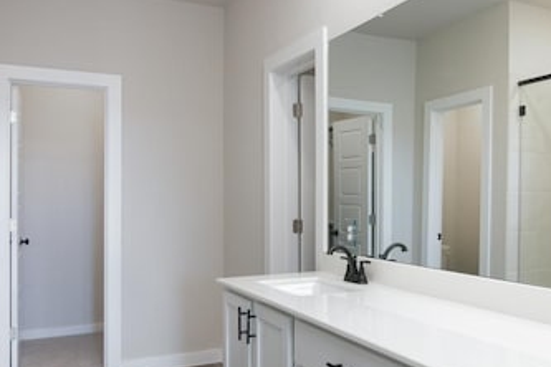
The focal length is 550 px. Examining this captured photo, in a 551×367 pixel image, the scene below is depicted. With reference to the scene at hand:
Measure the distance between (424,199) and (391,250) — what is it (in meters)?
0.30

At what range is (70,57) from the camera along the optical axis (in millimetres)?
3961

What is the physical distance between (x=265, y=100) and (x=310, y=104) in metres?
0.33

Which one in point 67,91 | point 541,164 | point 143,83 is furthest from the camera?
point 67,91

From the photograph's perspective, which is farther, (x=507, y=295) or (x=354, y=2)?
(x=354, y=2)

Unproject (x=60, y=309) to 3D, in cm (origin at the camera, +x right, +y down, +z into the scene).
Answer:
(-190, 113, 506)

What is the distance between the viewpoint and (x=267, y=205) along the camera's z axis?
342cm

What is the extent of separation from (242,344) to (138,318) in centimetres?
196

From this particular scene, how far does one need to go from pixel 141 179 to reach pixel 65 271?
5.04 ft

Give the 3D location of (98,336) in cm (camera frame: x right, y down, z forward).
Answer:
(-157, 137, 504)

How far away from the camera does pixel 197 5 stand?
4317 mm

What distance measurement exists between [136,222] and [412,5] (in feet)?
8.83

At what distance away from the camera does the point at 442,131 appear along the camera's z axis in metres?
2.05

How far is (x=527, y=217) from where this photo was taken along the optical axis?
1.68 metres

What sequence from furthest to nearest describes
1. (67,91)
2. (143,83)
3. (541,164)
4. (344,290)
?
1. (67,91)
2. (143,83)
3. (344,290)
4. (541,164)

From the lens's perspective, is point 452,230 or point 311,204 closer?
point 452,230

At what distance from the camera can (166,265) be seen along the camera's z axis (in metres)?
4.18

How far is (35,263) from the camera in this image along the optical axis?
497 cm

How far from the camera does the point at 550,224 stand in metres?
1.59

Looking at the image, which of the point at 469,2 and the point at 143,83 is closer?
the point at 469,2

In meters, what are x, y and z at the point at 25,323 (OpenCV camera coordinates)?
(-2.16, 1.22, 4.95)

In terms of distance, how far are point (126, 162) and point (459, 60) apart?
2767 millimetres

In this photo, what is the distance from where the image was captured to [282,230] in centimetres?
336
